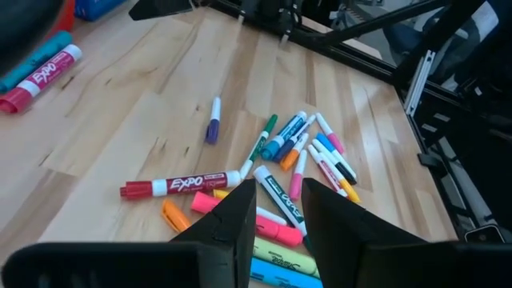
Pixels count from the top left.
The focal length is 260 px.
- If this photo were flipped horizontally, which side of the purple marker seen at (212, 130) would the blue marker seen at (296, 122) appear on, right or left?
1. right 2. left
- 2
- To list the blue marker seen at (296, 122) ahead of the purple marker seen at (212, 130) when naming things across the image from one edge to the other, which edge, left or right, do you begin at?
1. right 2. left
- 1
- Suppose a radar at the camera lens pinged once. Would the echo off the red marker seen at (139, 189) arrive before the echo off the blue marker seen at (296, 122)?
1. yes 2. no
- 1
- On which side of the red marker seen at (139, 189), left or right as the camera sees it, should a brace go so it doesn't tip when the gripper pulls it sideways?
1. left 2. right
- 2
